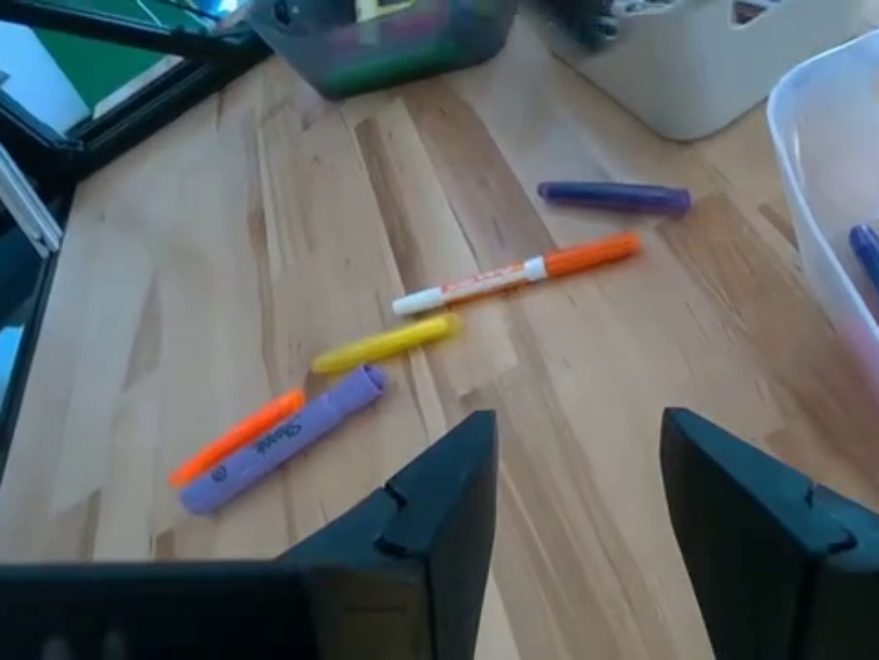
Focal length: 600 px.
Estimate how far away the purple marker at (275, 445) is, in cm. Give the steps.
Real span: about 12.3 cm
Edges: (187, 507), (381, 372)
Span in the image = sqrt((381 - 187)^2 + (507 - 372)^2) = 236 px
Distance from the camera = focal length * real span / span in the image = 600 * 12.3 / 236 = 31.3 cm
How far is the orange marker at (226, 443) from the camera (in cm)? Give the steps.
Real span: about 8.9 cm
Edges: (171, 481), (303, 393)
Span in the image = sqrt((303 - 171)^2 + (481 - 393)^2) = 159 px
Distance from the camera = focal length * real span / span in the image = 600 * 8.9 / 159 = 33.6 cm
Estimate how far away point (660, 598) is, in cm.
20.7
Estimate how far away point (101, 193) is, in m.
0.591
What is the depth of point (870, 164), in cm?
26.3
